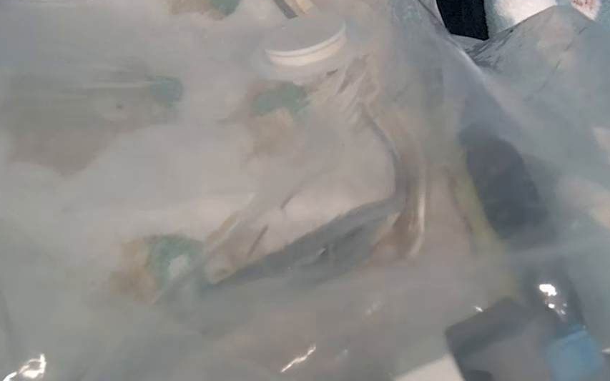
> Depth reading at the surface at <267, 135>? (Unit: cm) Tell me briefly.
It's about 28.8 cm away.
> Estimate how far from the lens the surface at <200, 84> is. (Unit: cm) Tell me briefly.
Approximately 30.1 cm.
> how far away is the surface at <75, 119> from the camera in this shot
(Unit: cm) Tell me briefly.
It's 27.9 cm away.
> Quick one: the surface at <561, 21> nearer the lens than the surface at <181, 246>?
No
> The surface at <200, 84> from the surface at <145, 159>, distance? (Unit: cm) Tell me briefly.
The distance is about 5.6 cm.
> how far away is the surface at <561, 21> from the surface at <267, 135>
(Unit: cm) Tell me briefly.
The distance is about 20.5 cm.
